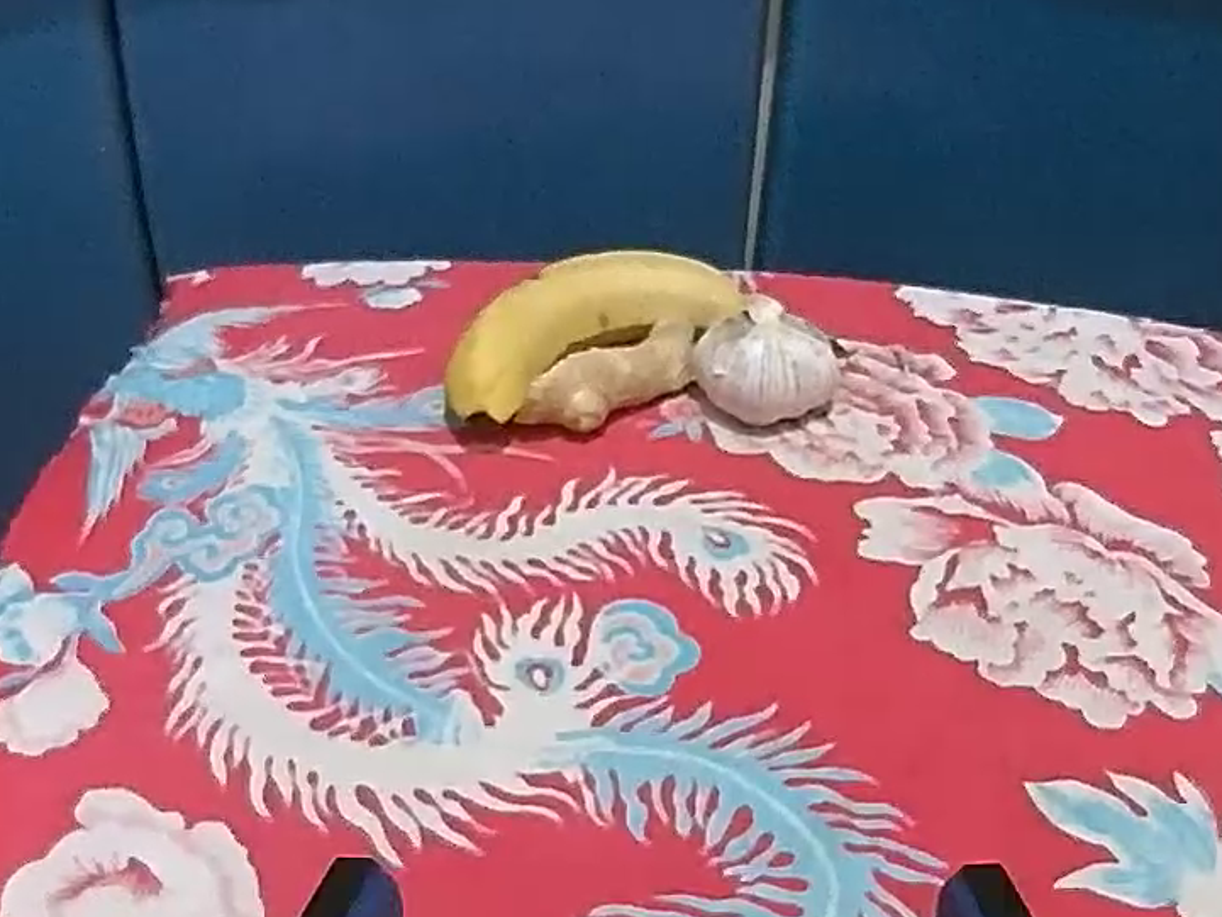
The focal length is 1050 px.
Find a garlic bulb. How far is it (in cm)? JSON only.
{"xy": [763, 361], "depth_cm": 37.5}
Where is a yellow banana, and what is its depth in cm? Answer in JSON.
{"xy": [602, 292], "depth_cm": 41.3}
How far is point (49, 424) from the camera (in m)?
0.610
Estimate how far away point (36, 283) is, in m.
0.542
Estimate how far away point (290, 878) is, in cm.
24.1
